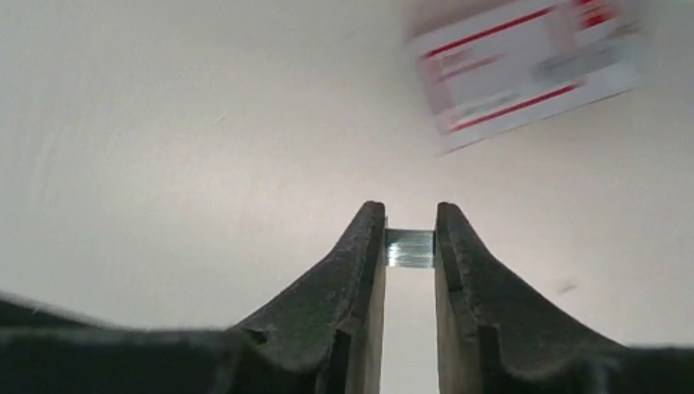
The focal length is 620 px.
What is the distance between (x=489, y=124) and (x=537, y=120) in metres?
0.015

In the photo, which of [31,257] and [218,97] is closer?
[218,97]

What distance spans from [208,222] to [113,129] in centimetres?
4.7

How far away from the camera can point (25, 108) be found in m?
0.229

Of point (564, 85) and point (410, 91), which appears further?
point (410, 91)

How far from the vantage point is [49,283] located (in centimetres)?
25.3

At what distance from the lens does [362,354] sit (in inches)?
3.04

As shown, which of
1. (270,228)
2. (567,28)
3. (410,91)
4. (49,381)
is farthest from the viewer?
(270,228)

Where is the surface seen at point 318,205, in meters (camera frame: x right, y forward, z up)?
(-0.010, 0.225, -0.003)

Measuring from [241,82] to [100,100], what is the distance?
51 mm

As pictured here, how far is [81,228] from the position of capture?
0.796 feet

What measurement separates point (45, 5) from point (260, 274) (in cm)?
11.9

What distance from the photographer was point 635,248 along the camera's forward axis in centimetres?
21.3

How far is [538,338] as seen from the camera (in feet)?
0.238

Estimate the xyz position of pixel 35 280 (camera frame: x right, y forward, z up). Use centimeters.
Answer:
(-11.7, 25.3, -3.1)

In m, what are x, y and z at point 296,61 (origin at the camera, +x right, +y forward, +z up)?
(-0.016, 0.208, 0.046)

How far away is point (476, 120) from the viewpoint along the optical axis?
18.8cm

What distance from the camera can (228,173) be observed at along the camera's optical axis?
0.742 ft

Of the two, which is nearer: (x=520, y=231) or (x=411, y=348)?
(x=520, y=231)

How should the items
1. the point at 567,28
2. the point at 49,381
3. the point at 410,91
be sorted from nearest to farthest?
the point at 49,381 < the point at 567,28 < the point at 410,91

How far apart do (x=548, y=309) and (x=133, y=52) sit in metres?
0.177

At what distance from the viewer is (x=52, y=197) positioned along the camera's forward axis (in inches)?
9.44

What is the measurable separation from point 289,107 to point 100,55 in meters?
0.067
